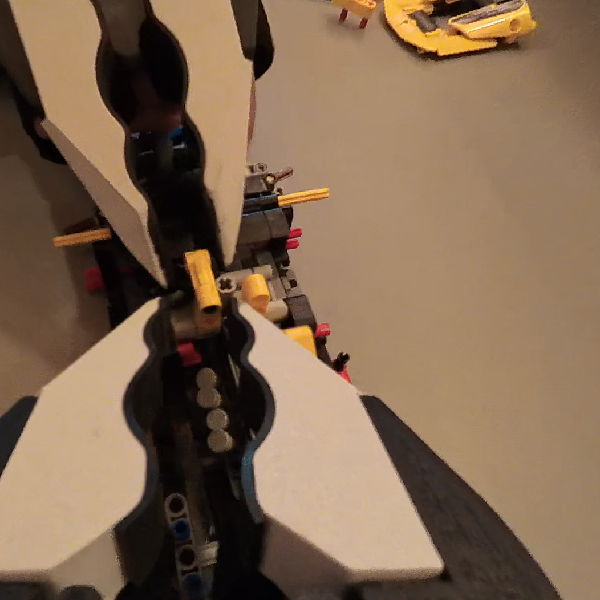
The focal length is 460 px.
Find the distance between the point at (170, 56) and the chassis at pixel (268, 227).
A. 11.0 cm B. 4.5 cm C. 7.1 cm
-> C
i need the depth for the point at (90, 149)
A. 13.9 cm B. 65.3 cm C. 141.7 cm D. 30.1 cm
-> A
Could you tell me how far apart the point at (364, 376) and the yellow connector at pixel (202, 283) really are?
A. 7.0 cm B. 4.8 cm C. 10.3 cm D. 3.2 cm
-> C
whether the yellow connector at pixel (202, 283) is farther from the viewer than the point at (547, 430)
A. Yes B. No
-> B
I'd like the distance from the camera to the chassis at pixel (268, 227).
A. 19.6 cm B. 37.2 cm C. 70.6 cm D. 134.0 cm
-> A
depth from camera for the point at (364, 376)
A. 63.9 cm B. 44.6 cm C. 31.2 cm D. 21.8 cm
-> D
